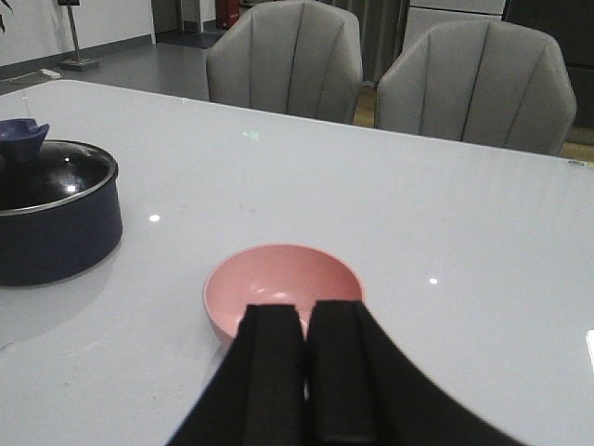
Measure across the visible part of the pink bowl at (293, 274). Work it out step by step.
True size ≈ 13.5 cm
Edges: (204, 303), (355, 275)
Size in pixels = √((355 - 204)² + (303 - 275)²) = 154 px
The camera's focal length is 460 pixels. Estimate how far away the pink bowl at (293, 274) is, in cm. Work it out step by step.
Depth = focal length × true size / size in pixels = 460 × 13.5 / 154 = 40.3 cm
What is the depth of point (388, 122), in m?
1.24
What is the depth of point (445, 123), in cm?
127.0
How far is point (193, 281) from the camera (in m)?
0.48
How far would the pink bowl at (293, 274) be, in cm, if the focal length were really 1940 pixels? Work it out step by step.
Depth = focal length × true size / size in pixels = 1940 × 13.5 / 154 = 170.1 cm
